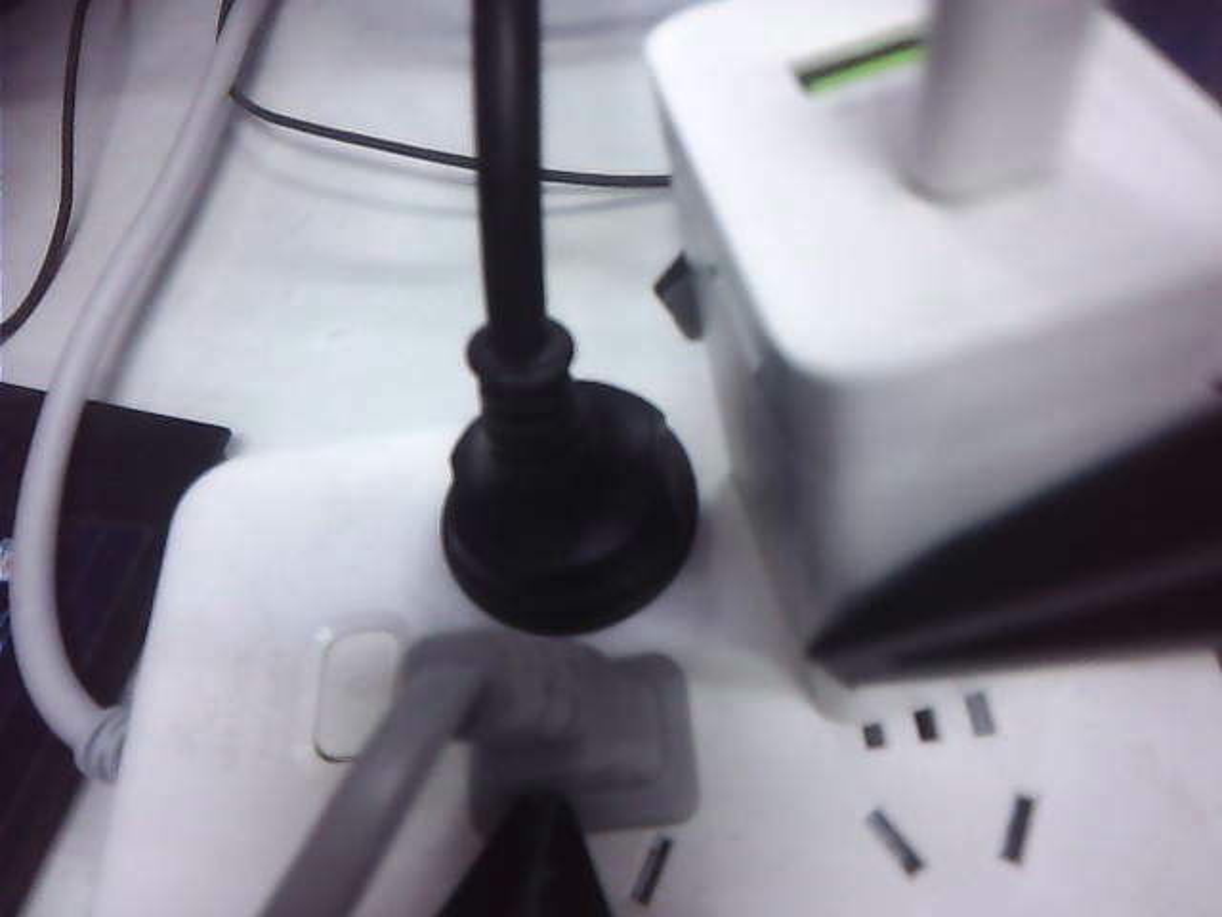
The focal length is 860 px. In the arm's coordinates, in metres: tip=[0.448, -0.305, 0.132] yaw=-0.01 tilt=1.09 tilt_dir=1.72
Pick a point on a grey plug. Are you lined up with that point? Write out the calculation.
Grey plug: pixel (575, 734)
Where the gripper would land if lowered straight down: (542, 808)
Gap right in the image ≈ 0.003 m
Gap up in the image ≈ 0.008 m
Image right, in the arm's axes = (cos(yaw), sin(yaw)) = (cos(-0.01), sin(-0.01)) = (1.000, -0.010)
Image up, in the arm's axes = (-sin(yaw), cos(yaw)) = (0.010, 1.000)
Move = gap right × image right + gap up × image up = 0.003 × (1.000, -0.010) + 0.008 × (0.010, 1.000) = (0.003, 0.008) m
Target = tip + move = (0.448, -0.305) + (0.003, 0.008) = (0.451, -0.297) m
Length of the move = √(0.003² + 0.008²) = 0.009 m
Lined up (within 0.02 m)? 0.009 < 0.02, so yes
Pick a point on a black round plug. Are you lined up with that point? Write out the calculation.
Black round plug: pixel (568, 505)
Where the gripper would land if lowered straight down: (542, 808)
Gap right in the image ≈ 0.005 m
Gap up in the image ≈ 0.032 m
Image right, in the arm's axes = (cos(yaw), sin(yaw)) = (cos(-0.01), sin(-0.01)) = (1.000, -0.010)
Image up, in the arm's axes = (-sin(yaw), cos(yaw)) = (0.010, 1.000)
Move = gap right × image right + gap up × image up = 0.005 × (1.000, -0.010) + 0.032 × (0.010, 1.000) = (0.005, 0.032) m
Target = tip + move = (0.448, -0.305) + (0.005, 0.032) = (0.453, -0.273) m
Length of the move = √(0.005² + 0.032²) = 0.032 m
Lined up (within 0.02 m)? 0.032 ≥ 0.02, so no
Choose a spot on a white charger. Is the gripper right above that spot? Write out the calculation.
White charger: pixel (917, 365)
Where the gripper would land if lowered straight down: (542, 808)
Gap right in the image ≈ 0.042 m
Gap up in the image ≈ 0.014 m
Image right, in the arm's axes = (cos(yaw), sin(yaw)) = (cos(-0.01), sin(-0.01)) = (1.000, -0.010)
Image up, in the arm's axes = (-sin(yaw), cos(yaw)) = (0.010, 1.000)
Move = gap right × image right + gap up × image up = 0.042 × (1.000, -0.010) + 0.014 × (0.010, 1.000) = (0.042, 0.014) m
Target = tip + move = (0.448, -0.305) + (0.042, 0.014) = (0.490, -0.291) m
Length of the move = √(0.042² + 0.014²) = 0.044 m
Lined up (within 0.02 m)? 0.044 ≥ 0.02, so no
